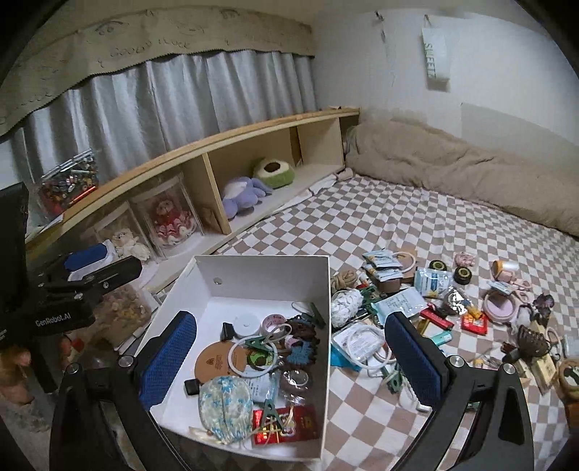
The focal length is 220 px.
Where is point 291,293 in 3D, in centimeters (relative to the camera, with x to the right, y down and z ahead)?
(0.0, 8.6, 43.6)

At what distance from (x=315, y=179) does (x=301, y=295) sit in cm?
61.2

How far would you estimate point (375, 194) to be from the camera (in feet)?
2.63

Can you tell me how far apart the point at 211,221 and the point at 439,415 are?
685 mm

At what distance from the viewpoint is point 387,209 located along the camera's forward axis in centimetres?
70.5

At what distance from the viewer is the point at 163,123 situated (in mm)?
615

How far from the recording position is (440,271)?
421mm

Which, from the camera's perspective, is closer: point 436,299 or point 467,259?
point 436,299

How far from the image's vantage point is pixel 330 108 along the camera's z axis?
1.07 m

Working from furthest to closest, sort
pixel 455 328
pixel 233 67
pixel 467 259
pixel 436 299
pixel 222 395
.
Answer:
pixel 233 67, pixel 467 259, pixel 436 299, pixel 455 328, pixel 222 395

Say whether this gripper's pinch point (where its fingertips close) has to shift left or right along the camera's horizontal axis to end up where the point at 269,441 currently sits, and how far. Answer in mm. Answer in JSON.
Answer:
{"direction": "left", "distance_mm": 31}

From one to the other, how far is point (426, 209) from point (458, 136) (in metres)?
0.59

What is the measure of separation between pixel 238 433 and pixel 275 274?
11.10 inches

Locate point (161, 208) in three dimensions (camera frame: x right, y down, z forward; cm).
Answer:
(-39.4, -12.4, 58.6)

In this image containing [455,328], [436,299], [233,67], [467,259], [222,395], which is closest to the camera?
[222,395]

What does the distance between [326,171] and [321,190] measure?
169 mm

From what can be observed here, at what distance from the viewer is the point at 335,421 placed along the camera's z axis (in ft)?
0.81

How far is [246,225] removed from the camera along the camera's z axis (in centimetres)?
68.1

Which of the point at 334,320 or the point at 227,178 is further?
the point at 227,178

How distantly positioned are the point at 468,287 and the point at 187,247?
2.495 ft

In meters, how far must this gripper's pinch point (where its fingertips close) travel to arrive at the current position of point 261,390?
0.24

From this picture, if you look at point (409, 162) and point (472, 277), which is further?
point (409, 162)

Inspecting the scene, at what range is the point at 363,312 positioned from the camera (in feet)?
1.31

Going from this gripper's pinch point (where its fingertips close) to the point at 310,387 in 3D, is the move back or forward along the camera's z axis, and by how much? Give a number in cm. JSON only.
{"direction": "forward", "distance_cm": 14.6}

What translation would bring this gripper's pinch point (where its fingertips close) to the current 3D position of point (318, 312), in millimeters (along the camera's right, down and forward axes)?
(49, 78, 265)

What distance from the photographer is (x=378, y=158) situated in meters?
0.88

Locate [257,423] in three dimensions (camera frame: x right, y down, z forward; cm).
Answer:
(-4.7, 23.8, 23.5)
